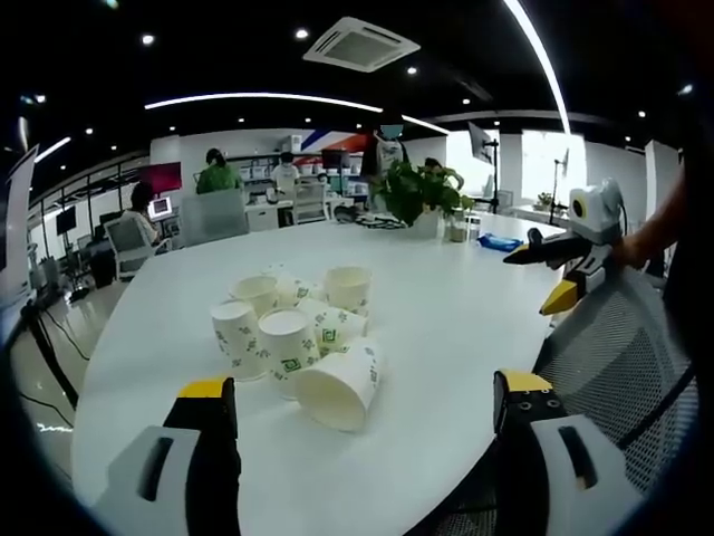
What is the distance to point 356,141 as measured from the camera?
587.2cm

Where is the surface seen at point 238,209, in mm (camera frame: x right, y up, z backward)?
(-869, 404, -1445)

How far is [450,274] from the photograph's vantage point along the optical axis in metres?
0.54

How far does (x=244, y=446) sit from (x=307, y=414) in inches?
2.88

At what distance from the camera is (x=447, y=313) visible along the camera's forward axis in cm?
37.4

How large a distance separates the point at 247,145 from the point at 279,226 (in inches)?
118.55

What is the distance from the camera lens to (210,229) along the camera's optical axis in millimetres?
1378

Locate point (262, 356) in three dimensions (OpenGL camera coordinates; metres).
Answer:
(-0.118, -0.105, -0.245)

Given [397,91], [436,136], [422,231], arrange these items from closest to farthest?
[422,231]
[397,91]
[436,136]

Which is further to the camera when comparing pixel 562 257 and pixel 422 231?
pixel 422 231

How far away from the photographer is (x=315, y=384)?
176mm

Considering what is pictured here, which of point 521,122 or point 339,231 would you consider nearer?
point 339,231

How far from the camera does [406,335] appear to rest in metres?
0.32

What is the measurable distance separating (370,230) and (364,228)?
78 mm

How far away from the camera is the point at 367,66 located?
6.593 feet

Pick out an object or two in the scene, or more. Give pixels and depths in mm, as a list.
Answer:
- white bench (446, 324): 344 mm

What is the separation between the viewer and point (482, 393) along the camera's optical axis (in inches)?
8.19

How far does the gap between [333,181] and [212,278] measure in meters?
3.98
